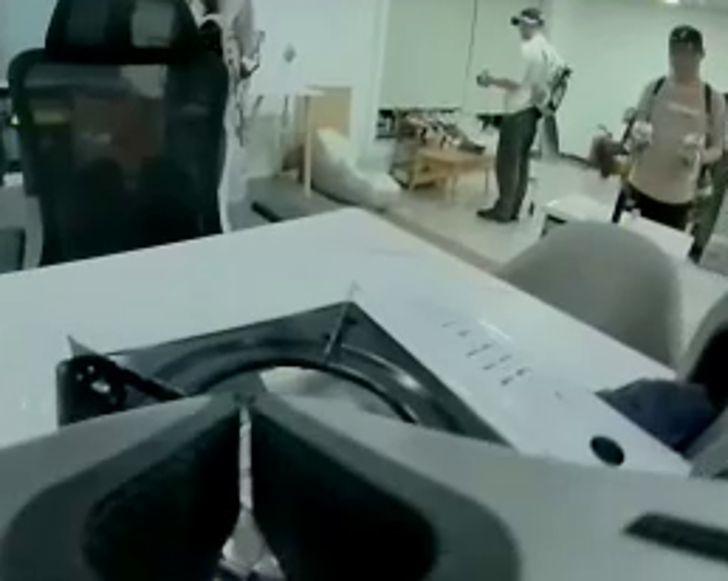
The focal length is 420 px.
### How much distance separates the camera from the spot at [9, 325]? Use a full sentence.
Relative to the camera, the spot at [9, 325] sits at a depth of 0.323 meters.

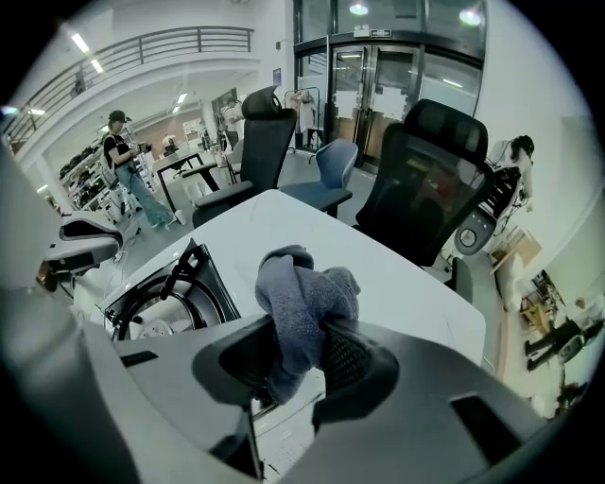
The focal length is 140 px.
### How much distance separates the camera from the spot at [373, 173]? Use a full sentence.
Relative to the camera, the spot at [373, 173] sits at a depth of 2.486 meters.

